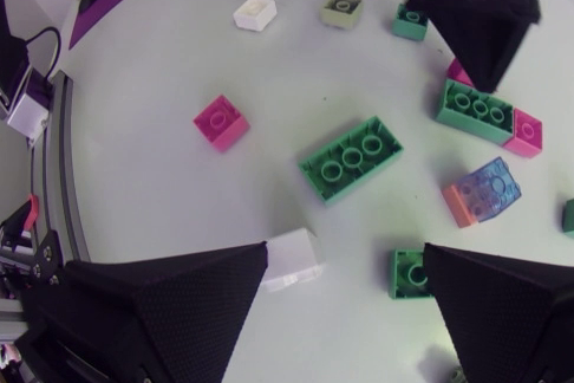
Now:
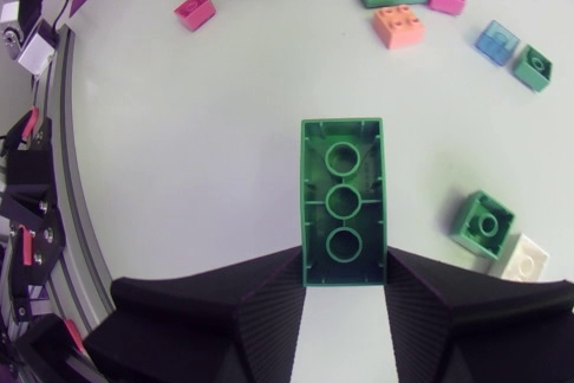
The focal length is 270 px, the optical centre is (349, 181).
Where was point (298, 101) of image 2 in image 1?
[366, 289]
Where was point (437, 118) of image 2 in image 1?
hidden
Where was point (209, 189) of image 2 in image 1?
[276, 368]
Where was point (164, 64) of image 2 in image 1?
[189, 197]
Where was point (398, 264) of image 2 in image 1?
on the gripper
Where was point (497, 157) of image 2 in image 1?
hidden
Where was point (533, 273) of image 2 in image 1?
out of view
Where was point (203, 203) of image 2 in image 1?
[271, 379]
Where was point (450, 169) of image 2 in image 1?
hidden
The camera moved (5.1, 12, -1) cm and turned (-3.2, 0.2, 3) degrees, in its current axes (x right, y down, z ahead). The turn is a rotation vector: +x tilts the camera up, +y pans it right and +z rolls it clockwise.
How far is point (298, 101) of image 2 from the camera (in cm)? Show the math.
In image 1: (366, 289)
Lens distortion: too large to triangulate
Estimated depth ≈ 18.4 cm
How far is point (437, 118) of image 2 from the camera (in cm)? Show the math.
In image 1: hidden, so can't triangulate
Estimated depth ≈ 18.3 cm
